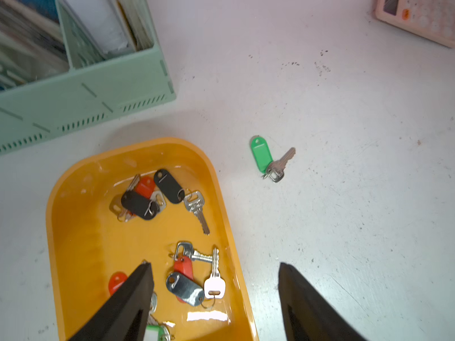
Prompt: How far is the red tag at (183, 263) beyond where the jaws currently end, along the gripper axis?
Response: Measured along the approach axis, the fingertips are short of the red tag at (183, 263) by 9.3 centimetres.

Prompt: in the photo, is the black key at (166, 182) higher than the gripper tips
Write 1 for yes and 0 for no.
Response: 1.

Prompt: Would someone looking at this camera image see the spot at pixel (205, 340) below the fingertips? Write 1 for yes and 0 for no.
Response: 1.

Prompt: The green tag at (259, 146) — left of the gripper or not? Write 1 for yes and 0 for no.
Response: 0

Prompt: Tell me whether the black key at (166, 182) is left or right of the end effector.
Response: The black key at (166, 182) lies to the gripper's left.

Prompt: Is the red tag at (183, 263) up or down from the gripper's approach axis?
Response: To aim directly at the red tag at (183, 263), the end effector must shift, in its own frame, down.

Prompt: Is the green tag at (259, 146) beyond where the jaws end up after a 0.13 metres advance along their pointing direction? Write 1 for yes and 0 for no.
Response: 1

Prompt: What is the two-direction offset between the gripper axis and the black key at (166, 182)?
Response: To center the black key at (166, 182) on the tool axis, the gripper moves 6.0 centimetres to the left and 3.8 centimetres down.

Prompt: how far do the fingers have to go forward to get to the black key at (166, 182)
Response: Only counting the approach direction, the black key at (166, 182) is forward of the fingertip plane by 14.7 centimetres.

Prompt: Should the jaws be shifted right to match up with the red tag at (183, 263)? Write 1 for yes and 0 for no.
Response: 0

